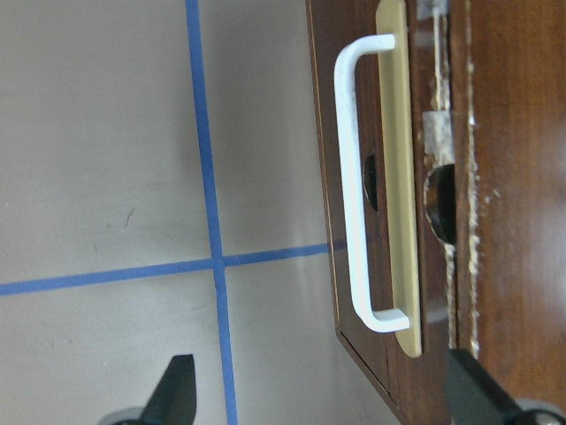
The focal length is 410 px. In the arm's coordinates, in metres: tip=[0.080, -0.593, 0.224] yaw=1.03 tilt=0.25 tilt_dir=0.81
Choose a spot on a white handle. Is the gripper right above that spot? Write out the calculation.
White handle: at (386, 320)
Going straight down, the gripper lands at: (239, 237)
Error right in the picture ≈ 0.064 m
Error up in the picture ≈ -0.020 m
Picture right, in the arm's axes = (cos(yaw), sin(yaw)) = (cos(1.03), sin(1.03)) = (0.515, 0.857)
Picture up, in the arm's axes = (-sin(yaw), cos(yaw)) = (-0.857, 0.515)
Move = error right · picture right + error up · picture up = 0.064 · (0.515, 0.857) + (-0.020) · (-0.857, 0.515) = (0.050, 0.045) m
New position = tip + move = (0.080, -0.593) + (0.050, 0.045) = (0.130, -0.548) m
Length of the move = √(0.050² + 0.045²) = 0.067 m
Lined up (within 0.02 m)? 0.067 ≥ 0.02, so no
